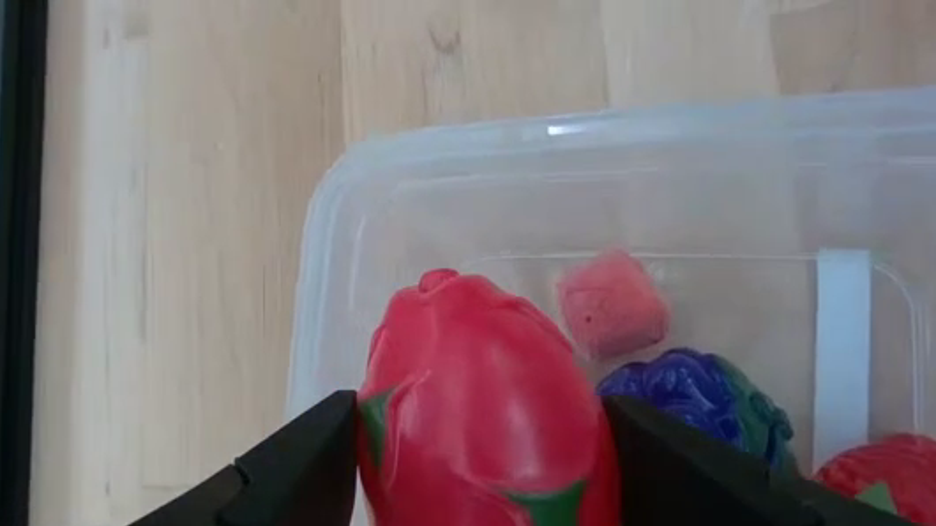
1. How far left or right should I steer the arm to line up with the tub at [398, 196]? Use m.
left by 0.023 m
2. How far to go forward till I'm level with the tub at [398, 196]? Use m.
0.091 m
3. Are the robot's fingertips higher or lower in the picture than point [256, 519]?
higher
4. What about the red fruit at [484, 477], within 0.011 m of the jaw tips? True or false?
false
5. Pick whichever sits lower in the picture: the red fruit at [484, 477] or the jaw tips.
the red fruit at [484, 477]
